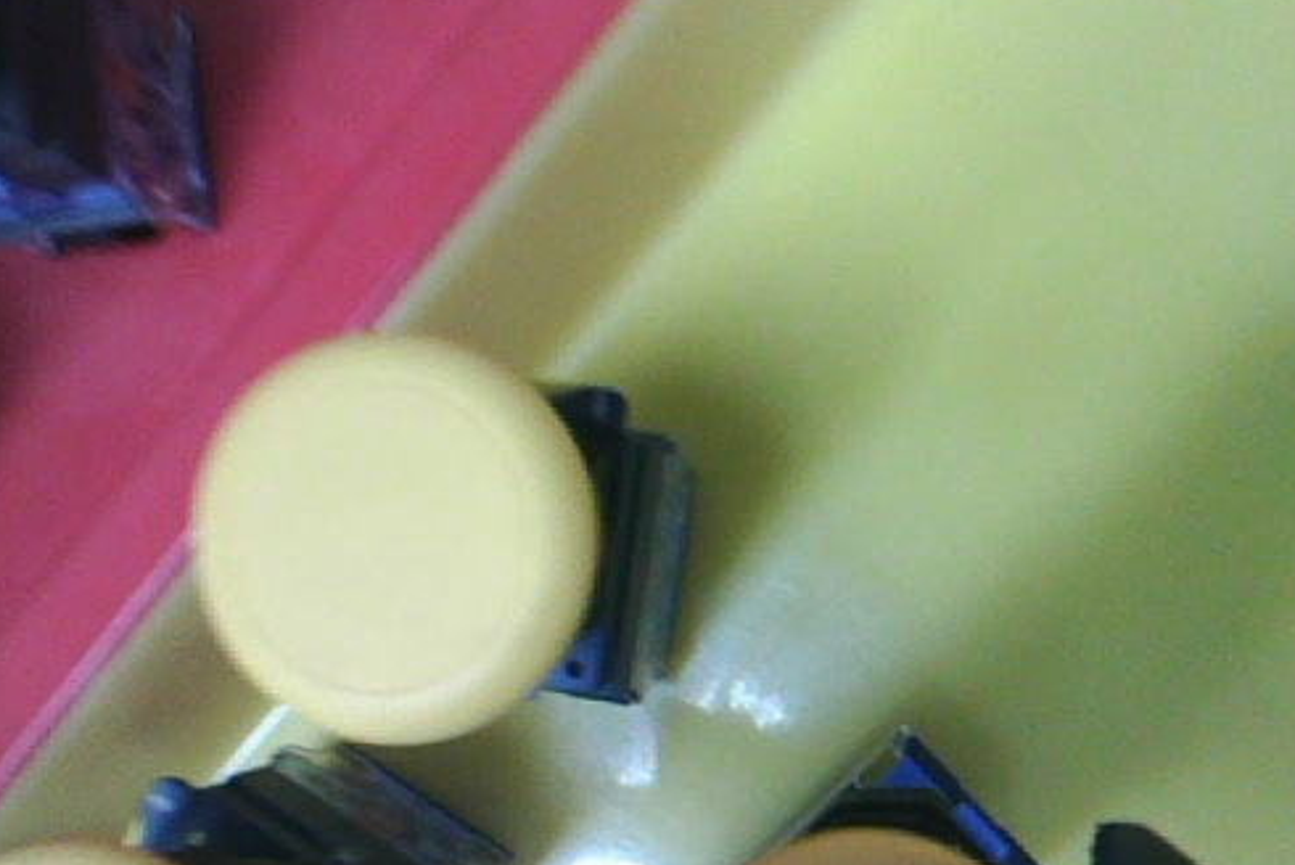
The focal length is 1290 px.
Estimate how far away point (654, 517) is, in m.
0.166
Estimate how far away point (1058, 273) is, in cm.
18.5
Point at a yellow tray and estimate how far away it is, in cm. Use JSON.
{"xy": [1111, 347], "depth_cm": 18.4}
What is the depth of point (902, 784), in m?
0.168
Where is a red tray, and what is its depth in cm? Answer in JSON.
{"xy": [366, 109], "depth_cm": 19.9}
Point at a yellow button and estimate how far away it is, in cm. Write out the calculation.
Location: (395, 519)
Edges: (218, 433), (571, 640)
Apparent size = √((571 − 218)² + (640 − 433)²) = 409 px
Actual size ≈ 4.0 cm
Depth = focal length × actual size ÷ apparent size = 1290 × 4.0 ÷ 409 = 12.6 cm
